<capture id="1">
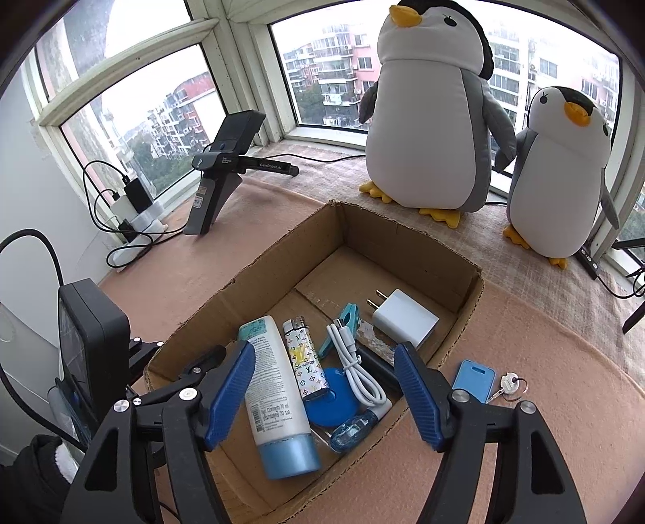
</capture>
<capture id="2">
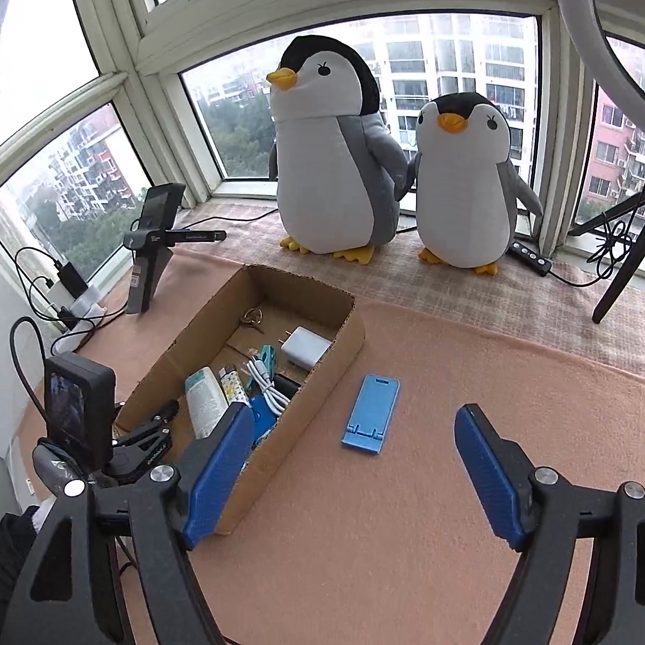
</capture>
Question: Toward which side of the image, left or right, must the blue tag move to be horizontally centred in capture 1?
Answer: Left

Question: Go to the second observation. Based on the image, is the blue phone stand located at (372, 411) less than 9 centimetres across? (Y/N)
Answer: Y

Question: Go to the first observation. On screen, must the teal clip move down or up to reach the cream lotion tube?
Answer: Down

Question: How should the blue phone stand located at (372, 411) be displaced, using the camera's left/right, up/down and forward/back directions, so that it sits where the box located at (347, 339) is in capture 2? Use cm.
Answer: 2.4 centimetres left, 6.9 centimetres up, 0.4 centimetres forward

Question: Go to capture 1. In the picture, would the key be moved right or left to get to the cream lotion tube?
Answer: Left

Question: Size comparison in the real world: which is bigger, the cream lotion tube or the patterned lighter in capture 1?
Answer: The cream lotion tube

